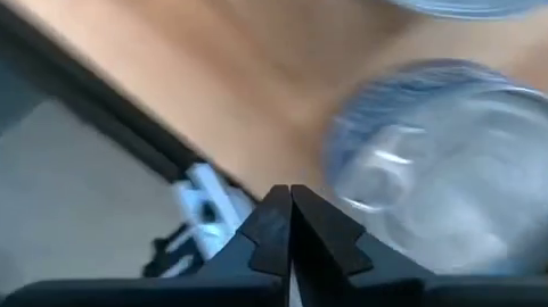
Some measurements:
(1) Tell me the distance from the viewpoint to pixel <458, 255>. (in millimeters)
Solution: Approximately 174 mm.
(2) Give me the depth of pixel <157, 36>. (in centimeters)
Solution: It's about 13 cm away.
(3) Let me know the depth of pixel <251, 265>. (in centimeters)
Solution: About 6 cm.
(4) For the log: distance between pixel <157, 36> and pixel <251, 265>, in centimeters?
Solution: Best guess: 10 cm.
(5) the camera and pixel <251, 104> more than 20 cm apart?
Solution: no
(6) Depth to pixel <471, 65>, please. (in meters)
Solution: Somewhere near 0.14 m.
